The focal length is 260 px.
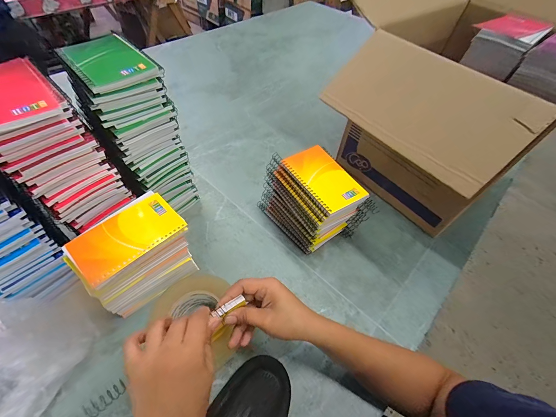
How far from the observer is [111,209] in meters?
0.41

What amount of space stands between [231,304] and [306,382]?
0.594ft

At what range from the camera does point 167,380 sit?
0.23 metres

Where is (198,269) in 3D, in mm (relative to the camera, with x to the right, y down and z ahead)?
(-143, 109, 467)

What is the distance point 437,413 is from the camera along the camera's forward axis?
322 mm

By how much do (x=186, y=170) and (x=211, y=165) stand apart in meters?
0.15

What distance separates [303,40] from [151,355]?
1.19 meters

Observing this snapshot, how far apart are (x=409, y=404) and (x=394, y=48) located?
1.641ft

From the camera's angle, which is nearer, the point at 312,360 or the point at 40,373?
the point at 40,373

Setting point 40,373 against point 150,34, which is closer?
point 40,373

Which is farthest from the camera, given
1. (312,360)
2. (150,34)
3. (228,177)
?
(150,34)

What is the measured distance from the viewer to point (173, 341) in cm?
25.2

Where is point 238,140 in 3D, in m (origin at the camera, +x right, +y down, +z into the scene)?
(-0.105, -0.180, 0.694)

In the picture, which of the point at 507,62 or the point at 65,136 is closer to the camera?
the point at 65,136

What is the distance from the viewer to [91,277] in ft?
1.02

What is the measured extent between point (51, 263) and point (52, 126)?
22.0 centimetres

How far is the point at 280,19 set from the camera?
52.08 inches

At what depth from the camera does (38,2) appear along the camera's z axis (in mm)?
1368

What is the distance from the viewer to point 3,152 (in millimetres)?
273

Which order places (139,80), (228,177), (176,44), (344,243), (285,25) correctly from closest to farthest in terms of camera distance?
(139,80)
(344,243)
(228,177)
(176,44)
(285,25)

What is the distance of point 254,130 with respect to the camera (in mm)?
723

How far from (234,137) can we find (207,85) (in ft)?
0.98

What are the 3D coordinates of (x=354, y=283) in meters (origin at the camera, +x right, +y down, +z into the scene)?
(0.135, 0.133, 0.471)
